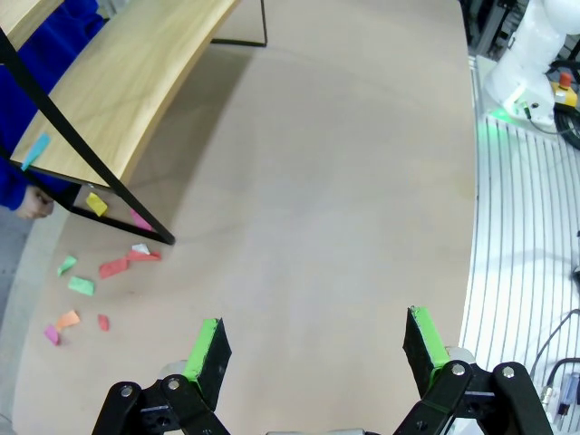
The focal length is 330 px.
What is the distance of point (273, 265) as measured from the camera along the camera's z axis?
0.410m

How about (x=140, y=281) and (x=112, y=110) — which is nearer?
(x=112, y=110)

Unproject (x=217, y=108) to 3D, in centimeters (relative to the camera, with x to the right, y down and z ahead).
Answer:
(-12.2, -18.7, 50.5)

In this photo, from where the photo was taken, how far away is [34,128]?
310 millimetres

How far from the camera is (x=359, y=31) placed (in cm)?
57.8

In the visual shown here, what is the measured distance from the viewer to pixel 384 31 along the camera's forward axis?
57.9 centimetres

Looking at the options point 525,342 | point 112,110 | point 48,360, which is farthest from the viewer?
point 525,342

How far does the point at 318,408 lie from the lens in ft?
1.132

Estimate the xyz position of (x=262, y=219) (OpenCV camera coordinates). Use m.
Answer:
(-0.039, -0.004, 0.432)

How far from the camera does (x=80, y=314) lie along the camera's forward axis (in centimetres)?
38.5

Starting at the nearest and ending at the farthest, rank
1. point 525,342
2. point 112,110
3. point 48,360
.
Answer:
1. point 112,110
2. point 48,360
3. point 525,342

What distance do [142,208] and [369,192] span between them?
29.2 cm

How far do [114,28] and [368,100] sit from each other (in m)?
0.416

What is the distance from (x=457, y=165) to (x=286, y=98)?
291 millimetres

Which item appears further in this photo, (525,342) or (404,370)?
(525,342)

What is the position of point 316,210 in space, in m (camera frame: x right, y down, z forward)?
(0.033, -0.016, 0.435)

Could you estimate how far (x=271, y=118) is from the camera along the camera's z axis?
1.621 feet

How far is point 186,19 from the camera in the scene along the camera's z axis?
1.196 feet

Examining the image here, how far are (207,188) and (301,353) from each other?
0.839 ft

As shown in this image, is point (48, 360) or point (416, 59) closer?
point (48, 360)

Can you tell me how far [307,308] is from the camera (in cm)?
38.9

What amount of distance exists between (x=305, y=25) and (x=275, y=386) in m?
0.636

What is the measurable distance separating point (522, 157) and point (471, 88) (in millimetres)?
255
